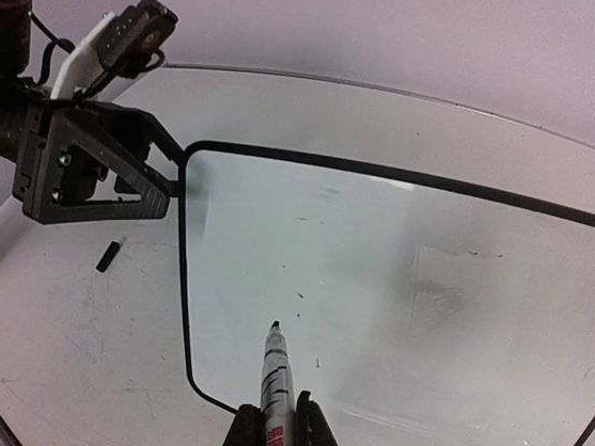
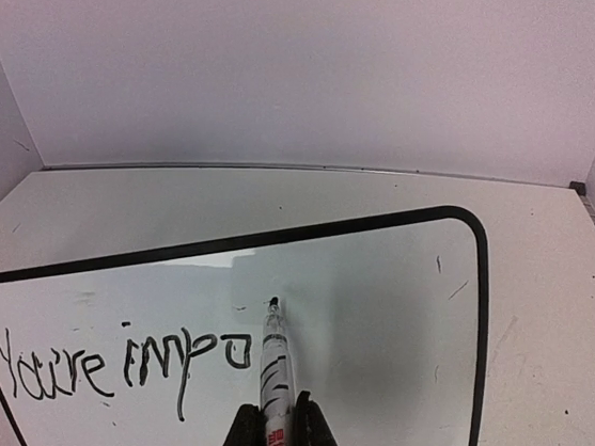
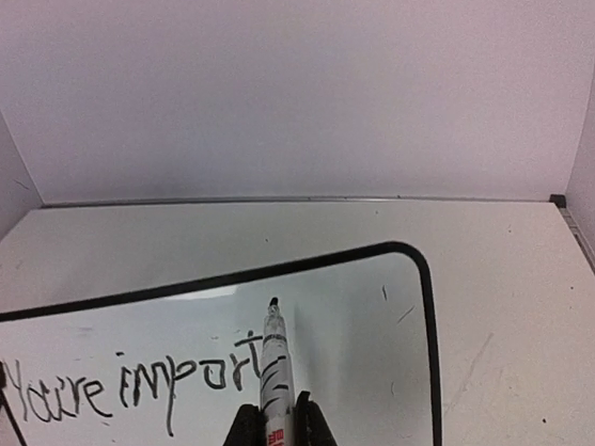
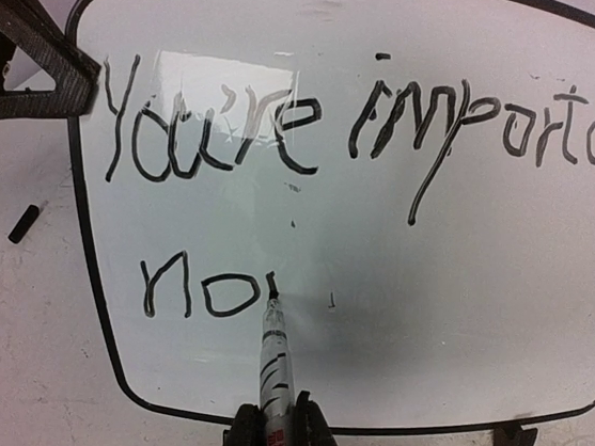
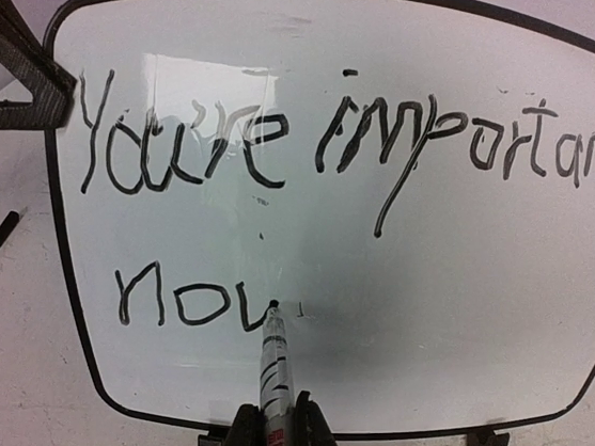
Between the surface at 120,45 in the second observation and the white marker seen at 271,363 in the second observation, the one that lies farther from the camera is the surface at 120,45 in the second observation.
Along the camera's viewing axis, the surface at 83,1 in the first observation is 59.2 centimetres out.
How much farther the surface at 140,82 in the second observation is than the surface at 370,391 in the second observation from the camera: 41.4 centimetres.
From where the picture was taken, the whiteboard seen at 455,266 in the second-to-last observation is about 13.6 centimetres away.
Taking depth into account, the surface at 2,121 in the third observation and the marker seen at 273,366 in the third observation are 93.7 centimetres apart.
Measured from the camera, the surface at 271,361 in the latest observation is 10.8 centimetres away.
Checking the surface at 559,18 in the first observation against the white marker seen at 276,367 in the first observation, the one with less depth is the white marker seen at 276,367 in the first observation.
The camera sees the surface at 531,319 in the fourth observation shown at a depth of 14.0 centimetres.
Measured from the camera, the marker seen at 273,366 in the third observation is 10.8 centimetres away.
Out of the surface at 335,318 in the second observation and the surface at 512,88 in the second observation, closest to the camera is the surface at 335,318 in the second observation.
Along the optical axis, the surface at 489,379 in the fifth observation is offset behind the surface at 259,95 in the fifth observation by 3.4 centimetres.
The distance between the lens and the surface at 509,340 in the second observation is 31.4 centimetres.
